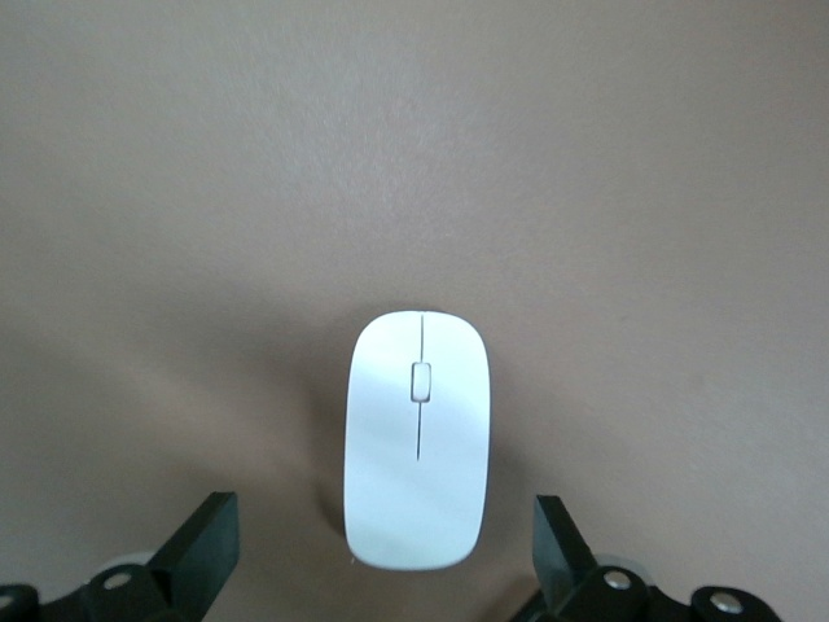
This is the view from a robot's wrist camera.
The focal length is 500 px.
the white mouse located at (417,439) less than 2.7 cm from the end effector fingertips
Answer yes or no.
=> no
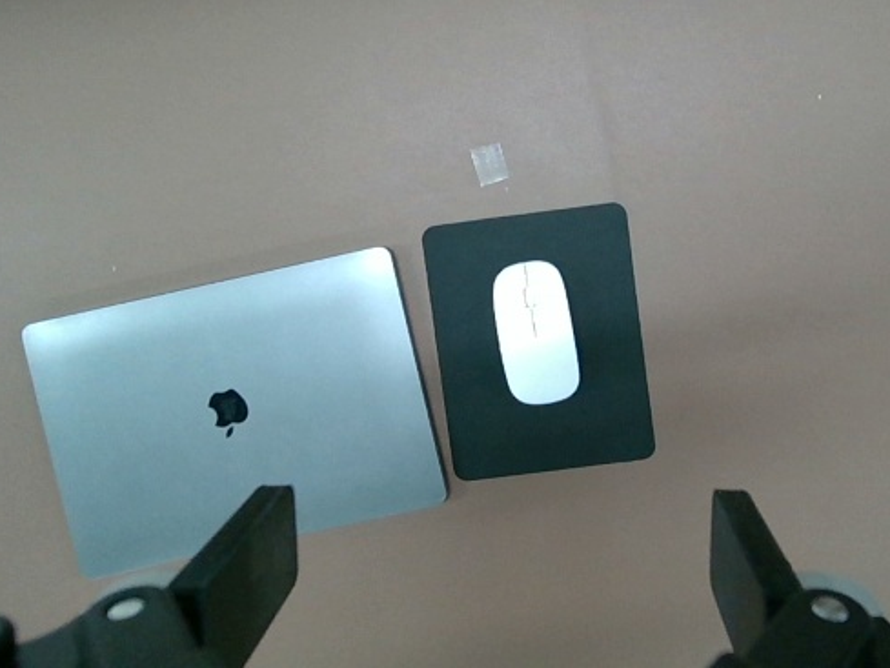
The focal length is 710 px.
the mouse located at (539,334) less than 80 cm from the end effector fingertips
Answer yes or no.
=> yes
